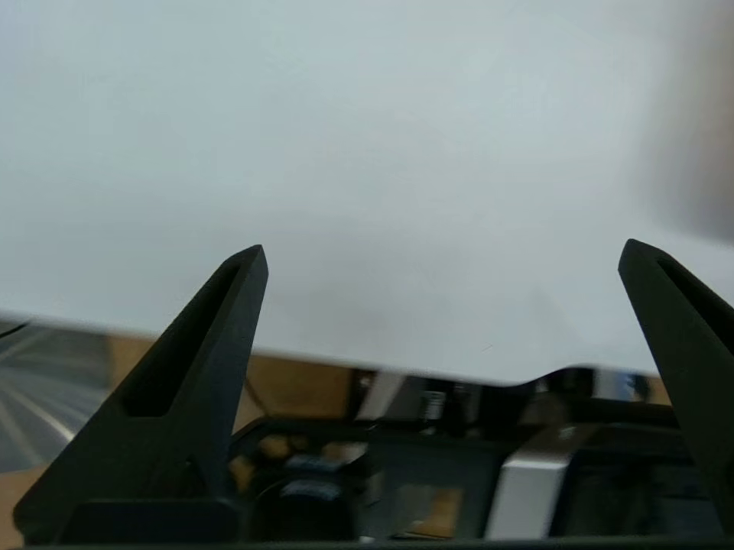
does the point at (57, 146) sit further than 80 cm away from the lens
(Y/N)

N

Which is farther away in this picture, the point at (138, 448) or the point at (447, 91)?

The point at (447, 91)

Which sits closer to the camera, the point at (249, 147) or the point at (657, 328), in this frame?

The point at (657, 328)

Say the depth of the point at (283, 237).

35 cm

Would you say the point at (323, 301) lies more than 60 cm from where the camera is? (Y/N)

N

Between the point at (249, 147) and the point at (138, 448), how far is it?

29 cm

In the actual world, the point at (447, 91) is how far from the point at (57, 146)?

25 cm

